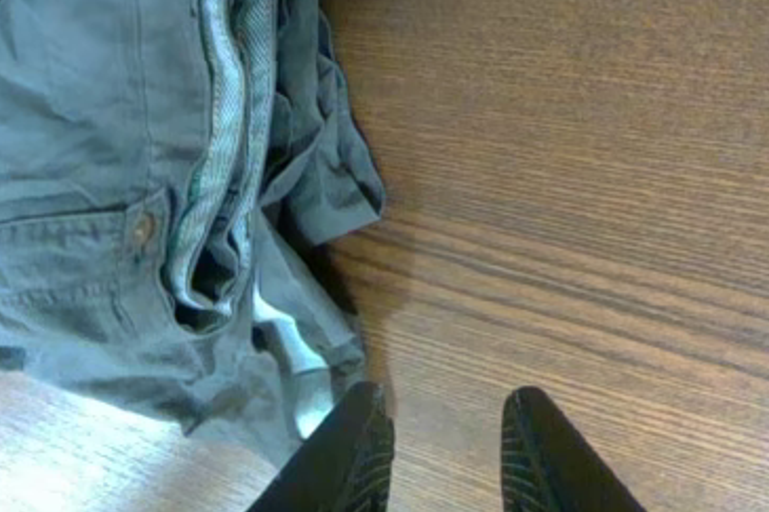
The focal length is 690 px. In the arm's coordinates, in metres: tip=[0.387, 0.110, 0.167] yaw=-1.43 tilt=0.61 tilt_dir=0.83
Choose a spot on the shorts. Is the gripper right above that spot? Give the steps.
Shorts: at (91, 152)
Where the gripper would land: (635, 275)
Offset right in the picture ≈ -0.203 m
Offset up in the picture ≈ 0.045 m
Picture right, in the arm's axes = (cos(yaw), sin(yaw)) = (cos(-1.43), sin(-1.43)) = (0.140, -0.990)
Picture up, in the arm's axes = (-sin(yaw), cos(yaw)) = (0.990, 0.140)
Move = offset right × picture right + offset up × picture up = -0.203 × (0.140, -0.990) + 0.045 × (0.990, 0.140) = (0.016, 0.207) m
Target = tip + move = (0.387, 0.110) + (0.016, 0.207) = (0.403, 0.317) m
Distance to move = √(0.016² + 0.207²) = 0.208 m
Lined up (within 0.02 m)? 0.208 ≥ 0.02, so no
